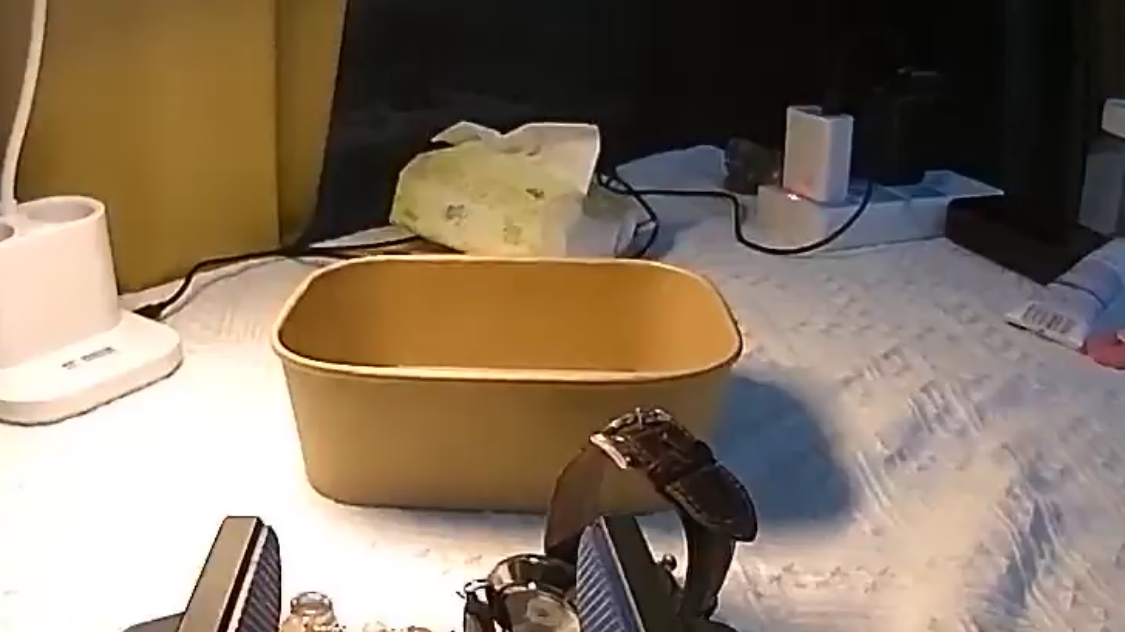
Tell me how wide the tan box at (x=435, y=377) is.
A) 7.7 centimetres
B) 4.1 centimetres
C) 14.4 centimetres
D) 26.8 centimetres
C
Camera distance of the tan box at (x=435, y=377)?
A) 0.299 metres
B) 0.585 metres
A
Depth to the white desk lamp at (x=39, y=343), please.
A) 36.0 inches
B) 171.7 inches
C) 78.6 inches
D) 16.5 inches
D
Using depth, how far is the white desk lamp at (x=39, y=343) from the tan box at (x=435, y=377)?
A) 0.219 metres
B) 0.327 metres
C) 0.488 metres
A
